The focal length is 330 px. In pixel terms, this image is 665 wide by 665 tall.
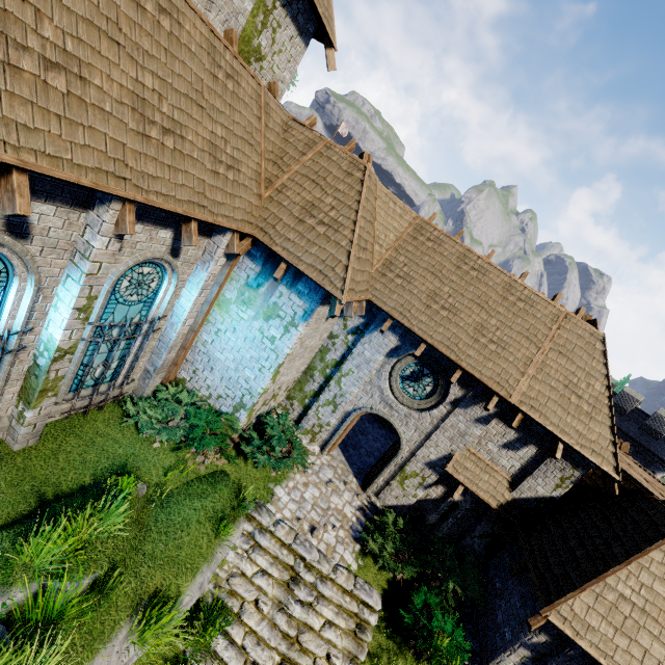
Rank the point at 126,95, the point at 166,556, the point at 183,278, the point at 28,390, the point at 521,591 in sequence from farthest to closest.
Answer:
the point at 521,591 > the point at 183,278 > the point at 166,556 > the point at 28,390 > the point at 126,95

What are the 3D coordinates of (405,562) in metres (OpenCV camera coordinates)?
(2.25, 7.07, 10.22)

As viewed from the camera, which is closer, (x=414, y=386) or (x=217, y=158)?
(x=217, y=158)

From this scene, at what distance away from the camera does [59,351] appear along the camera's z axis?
6.20 metres

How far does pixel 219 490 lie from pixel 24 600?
412 cm

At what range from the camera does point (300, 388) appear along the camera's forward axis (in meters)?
12.7

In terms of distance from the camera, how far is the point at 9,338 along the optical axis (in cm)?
570

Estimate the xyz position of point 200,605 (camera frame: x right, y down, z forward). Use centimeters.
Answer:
(-311, 640, 780)

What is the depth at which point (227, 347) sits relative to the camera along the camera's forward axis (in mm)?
9930

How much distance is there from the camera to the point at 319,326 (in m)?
10.3

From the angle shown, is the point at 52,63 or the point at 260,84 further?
the point at 260,84

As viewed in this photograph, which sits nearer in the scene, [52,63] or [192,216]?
[52,63]

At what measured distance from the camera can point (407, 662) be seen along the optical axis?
8820 millimetres

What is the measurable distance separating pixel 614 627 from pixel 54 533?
457 inches

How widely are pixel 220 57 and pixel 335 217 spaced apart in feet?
13.5

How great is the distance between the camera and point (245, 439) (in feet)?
36.2

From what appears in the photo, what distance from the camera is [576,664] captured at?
25.3 feet

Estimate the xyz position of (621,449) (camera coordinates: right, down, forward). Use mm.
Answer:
(13197, 5331, 15164)

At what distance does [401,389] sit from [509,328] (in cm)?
401

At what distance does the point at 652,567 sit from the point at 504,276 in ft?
27.6

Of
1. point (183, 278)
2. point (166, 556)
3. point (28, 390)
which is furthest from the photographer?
point (183, 278)

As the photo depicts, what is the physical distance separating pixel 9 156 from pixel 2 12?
1.53 metres

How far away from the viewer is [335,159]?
9.59 metres
